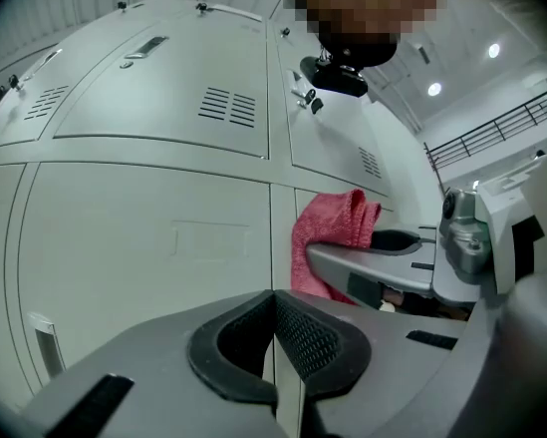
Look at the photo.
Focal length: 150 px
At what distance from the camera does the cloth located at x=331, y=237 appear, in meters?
0.120 meters.

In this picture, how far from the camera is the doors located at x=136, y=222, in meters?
0.094 meters.

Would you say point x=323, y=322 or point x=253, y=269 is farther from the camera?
Point x=253, y=269.

